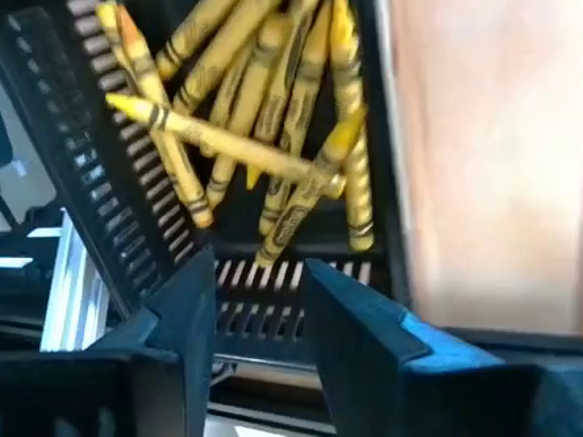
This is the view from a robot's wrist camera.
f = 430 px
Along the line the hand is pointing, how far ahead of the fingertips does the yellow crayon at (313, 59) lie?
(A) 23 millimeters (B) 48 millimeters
(B) 48 millimeters
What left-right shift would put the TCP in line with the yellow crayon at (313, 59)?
16 millimeters right.
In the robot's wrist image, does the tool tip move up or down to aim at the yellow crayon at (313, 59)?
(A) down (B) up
(B) up
